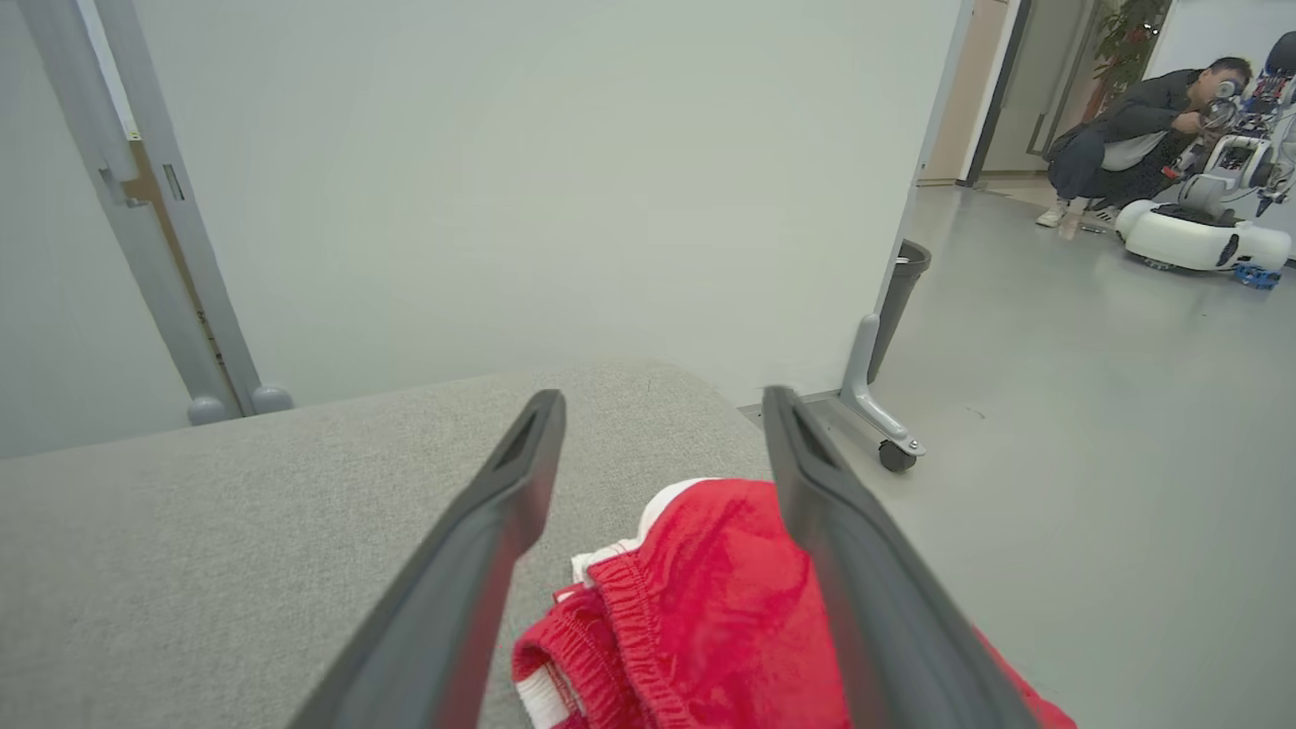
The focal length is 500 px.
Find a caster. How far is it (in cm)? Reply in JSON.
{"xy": [890, 455], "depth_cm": 92.9}
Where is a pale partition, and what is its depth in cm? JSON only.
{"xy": [506, 182], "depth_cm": 61.1}
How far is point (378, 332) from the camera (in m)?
0.64
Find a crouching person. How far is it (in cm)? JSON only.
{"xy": [1114, 142], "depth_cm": 246.3}
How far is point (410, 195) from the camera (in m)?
0.58
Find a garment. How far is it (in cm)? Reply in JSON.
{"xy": [710, 609], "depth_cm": 20.4}
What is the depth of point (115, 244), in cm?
48.3
